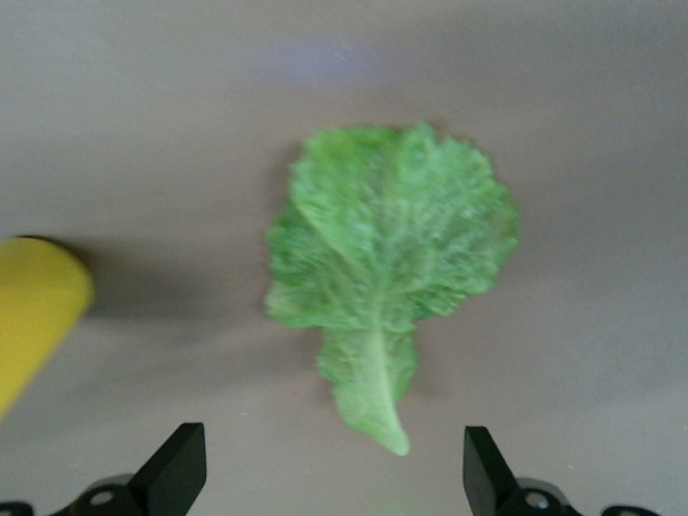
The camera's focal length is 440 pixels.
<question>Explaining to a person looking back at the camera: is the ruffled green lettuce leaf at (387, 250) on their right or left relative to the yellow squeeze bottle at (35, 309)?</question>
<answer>Left</answer>
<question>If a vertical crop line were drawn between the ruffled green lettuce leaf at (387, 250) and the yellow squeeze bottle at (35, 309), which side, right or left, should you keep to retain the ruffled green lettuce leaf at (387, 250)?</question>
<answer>Right</answer>
